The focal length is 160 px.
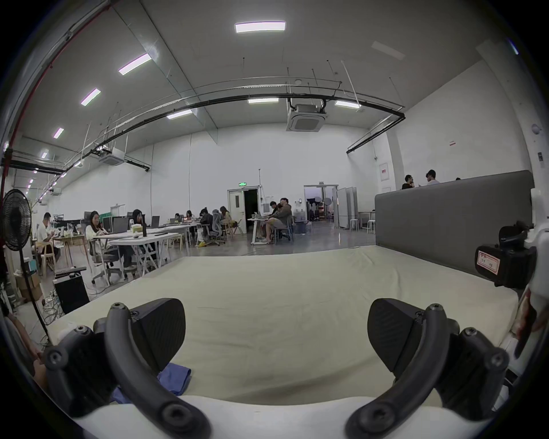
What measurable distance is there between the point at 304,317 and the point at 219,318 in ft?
1.030

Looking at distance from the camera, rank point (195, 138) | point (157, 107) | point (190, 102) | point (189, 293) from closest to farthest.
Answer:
point (189, 293), point (157, 107), point (190, 102), point (195, 138)

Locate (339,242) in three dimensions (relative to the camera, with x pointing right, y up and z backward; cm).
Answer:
(181.9, -64.1, -433.4)

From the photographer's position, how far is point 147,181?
22.513 feet

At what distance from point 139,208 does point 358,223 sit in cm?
1086.8

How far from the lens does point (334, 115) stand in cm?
629.9

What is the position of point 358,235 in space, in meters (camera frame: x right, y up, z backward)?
(2.854, -0.522, -5.075)

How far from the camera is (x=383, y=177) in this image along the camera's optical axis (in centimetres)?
703.0

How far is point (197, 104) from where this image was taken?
10.232 feet

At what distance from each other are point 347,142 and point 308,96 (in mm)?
5238

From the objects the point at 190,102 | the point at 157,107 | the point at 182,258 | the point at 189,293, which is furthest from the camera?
the point at 190,102

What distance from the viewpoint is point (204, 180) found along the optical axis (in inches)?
279.27

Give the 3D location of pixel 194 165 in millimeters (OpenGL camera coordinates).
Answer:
(-3889, 2662, -7027)

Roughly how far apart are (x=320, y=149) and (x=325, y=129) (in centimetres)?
121.0

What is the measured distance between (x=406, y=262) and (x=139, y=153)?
37.181ft

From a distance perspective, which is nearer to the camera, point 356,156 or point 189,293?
point 189,293

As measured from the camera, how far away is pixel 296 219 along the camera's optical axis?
6.917 meters

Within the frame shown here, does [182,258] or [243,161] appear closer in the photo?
[182,258]

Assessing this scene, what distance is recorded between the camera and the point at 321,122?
3.859 m

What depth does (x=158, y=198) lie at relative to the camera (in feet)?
22.820

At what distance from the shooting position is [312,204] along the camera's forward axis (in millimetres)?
8048

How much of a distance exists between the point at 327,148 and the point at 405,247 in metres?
7.546
